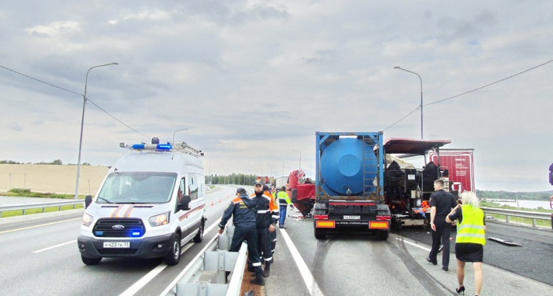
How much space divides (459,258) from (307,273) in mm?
2763

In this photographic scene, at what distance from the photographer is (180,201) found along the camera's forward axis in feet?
27.6

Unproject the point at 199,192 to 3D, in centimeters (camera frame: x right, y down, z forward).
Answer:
(-214, 123, 1093)

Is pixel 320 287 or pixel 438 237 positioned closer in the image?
pixel 320 287

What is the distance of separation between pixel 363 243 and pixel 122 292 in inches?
296

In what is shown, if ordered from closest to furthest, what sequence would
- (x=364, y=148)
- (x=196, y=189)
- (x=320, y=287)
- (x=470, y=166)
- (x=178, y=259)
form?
(x=320, y=287)
(x=178, y=259)
(x=196, y=189)
(x=364, y=148)
(x=470, y=166)

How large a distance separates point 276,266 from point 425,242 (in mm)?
5771

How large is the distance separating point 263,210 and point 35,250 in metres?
6.16

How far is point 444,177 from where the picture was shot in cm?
1464

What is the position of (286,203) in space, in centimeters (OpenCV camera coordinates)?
(39, 230, 1633)

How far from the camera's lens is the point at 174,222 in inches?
311

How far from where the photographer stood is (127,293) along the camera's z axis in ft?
19.7

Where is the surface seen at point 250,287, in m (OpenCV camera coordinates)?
(-0.42, 2.26, 6.39)

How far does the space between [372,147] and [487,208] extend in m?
9.19

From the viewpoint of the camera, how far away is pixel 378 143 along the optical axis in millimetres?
12250

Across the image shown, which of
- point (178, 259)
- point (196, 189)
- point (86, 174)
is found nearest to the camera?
point (178, 259)

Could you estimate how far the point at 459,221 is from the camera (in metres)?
6.27

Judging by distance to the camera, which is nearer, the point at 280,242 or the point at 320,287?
the point at 320,287

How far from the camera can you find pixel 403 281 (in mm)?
6910

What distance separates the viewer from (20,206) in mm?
18016

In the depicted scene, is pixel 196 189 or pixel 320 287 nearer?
pixel 320 287

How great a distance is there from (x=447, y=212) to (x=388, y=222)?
356 cm

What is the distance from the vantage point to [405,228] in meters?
15.7
